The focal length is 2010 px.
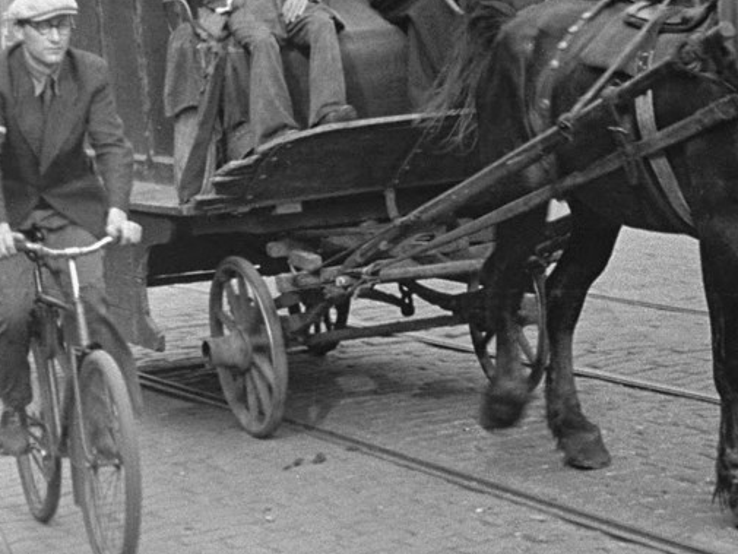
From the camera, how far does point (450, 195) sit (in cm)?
814

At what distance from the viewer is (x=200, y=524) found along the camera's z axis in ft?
24.3

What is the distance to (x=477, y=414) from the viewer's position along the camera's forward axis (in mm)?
8904

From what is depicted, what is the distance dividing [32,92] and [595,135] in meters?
2.05

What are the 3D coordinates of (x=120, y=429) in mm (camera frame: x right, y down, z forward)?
(-794, 488, 6569)

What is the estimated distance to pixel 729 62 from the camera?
669 centimetres

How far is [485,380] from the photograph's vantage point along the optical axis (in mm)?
9788

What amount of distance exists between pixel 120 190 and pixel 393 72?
2.30 m

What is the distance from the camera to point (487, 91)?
27.2ft

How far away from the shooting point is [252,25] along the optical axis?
8.75 metres

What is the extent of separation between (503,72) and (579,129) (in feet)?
2.99

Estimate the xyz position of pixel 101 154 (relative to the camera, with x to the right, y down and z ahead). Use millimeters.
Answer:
(-962, -445, 7377)

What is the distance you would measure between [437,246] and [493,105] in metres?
0.63

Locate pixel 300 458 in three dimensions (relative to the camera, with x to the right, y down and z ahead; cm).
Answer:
(-28, 75, 834)

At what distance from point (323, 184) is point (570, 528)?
7.91ft

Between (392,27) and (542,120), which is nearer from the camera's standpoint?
(542,120)

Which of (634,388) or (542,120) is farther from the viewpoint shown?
(634,388)

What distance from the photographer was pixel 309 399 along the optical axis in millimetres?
9535

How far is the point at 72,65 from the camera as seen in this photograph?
7.42 meters

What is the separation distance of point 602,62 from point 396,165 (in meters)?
1.64
